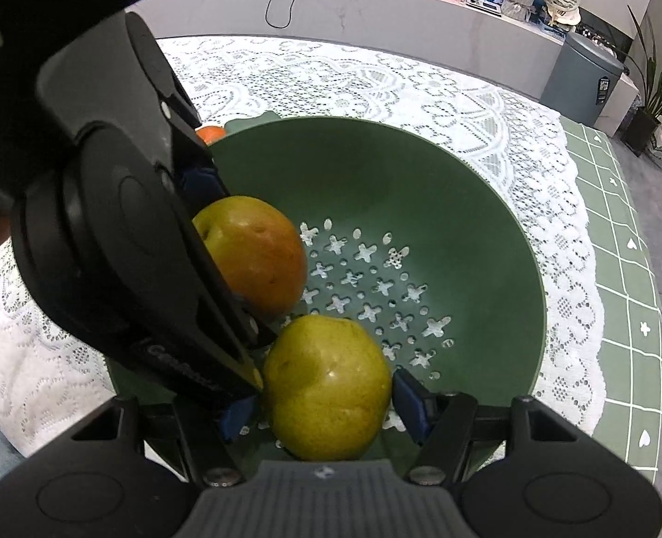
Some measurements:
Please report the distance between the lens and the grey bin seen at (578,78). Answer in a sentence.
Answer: In this image, the depth of the grey bin seen at (578,78) is roughly 34.6 inches.
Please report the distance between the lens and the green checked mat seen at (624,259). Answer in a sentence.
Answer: In this image, the depth of the green checked mat seen at (624,259) is roughly 10.2 inches.
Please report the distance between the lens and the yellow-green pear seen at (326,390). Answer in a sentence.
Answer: In this image, the depth of the yellow-green pear seen at (326,390) is roughly 4.7 inches.
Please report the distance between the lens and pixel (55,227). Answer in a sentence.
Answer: In this image, the depth of pixel (55,227) is roughly 1.7 inches.
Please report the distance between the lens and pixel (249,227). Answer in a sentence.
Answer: In this image, the depth of pixel (249,227) is roughly 5.9 inches.
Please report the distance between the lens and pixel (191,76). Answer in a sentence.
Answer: In this image, the depth of pixel (191,76) is roughly 15.2 inches.
